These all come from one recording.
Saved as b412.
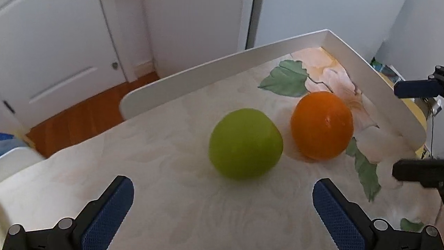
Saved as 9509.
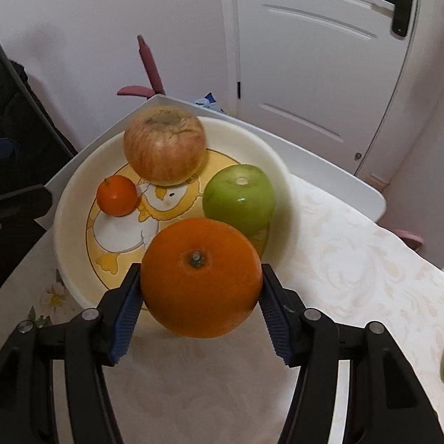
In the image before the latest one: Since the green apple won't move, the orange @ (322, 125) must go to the left in the image to meet it.
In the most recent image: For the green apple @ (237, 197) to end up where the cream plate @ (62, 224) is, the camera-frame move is 14.0 centimetres left, 2.0 centimetres down and 2.5 centimetres forward.
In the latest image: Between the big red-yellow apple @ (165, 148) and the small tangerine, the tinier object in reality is the small tangerine.
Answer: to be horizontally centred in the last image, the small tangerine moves right.
